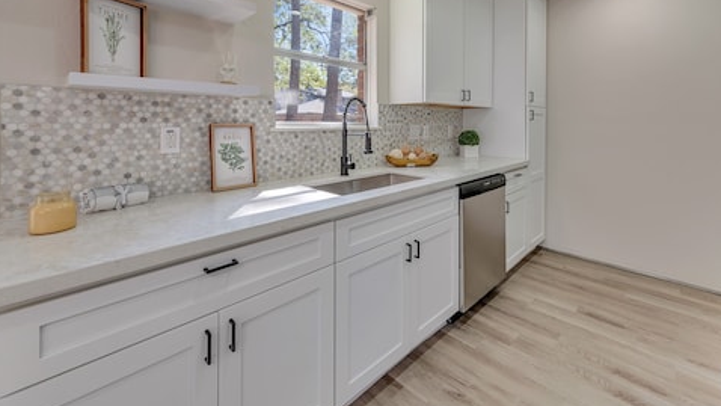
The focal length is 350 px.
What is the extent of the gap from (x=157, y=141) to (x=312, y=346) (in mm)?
1047

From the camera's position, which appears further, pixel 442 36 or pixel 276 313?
pixel 442 36

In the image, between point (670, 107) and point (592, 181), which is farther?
point (592, 181)

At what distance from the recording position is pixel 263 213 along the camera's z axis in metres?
1.23

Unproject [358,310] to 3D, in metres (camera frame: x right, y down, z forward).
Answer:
(0.00, 0.44, 1.51)

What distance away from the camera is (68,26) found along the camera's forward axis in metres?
1.24

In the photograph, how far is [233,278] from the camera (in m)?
1.08

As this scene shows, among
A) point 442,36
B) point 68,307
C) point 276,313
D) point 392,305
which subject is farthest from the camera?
point 442,36

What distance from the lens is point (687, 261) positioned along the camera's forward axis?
8.37 feet

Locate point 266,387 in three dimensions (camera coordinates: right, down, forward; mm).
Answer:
(-302, 596, 1204)

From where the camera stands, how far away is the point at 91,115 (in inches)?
52.1

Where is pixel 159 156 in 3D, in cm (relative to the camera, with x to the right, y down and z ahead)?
(-84, -20, 150)

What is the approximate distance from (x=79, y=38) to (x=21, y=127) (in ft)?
1.19

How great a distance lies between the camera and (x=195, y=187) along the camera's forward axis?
1.61 meters

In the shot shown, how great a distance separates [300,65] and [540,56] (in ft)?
7.36

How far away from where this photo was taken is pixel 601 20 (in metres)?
2.72

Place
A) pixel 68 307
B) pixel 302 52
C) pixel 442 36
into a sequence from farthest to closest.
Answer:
pixel 442 36
pixel 302 52
pixel 68 307

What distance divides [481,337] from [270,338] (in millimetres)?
1386

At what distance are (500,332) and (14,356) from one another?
2103mm

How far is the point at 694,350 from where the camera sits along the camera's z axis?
1.87m

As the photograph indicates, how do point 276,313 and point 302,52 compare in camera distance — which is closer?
point 276,313

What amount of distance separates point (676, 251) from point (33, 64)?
3907 millimetres

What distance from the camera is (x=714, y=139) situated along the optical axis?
2.34m
